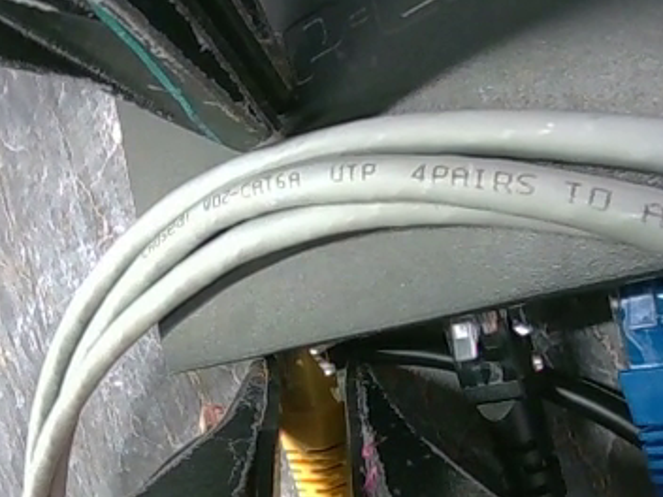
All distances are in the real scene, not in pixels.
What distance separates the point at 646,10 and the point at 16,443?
0.856ft

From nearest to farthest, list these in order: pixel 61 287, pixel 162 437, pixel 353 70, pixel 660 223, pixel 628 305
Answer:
pixel 660 223
pixel 628 305
pixel 353 70
pixel 162 437
pixel 61 287

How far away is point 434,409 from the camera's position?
0.132 meters

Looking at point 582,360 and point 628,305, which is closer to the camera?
point 628,305

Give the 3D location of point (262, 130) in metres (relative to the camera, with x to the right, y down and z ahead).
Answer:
(-0.011, -0.019, 0.119)

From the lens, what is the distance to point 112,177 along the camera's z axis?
0.706ft

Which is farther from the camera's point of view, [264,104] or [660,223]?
[264,104]

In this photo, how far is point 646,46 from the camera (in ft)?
0.289

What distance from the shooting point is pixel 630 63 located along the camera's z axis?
0.089 m

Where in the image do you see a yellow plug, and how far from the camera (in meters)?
(319, 439), 0.139 meters

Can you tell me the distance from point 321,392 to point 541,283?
0.183 ft

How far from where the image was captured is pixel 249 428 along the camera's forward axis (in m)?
0.104

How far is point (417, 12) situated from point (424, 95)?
0.041 feet

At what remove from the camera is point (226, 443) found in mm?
99

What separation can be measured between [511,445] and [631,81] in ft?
0.188

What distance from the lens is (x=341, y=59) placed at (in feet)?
0.392

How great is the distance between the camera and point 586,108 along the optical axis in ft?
0.305

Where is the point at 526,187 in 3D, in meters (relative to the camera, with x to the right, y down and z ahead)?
(0.023, -0.007, 0.087)
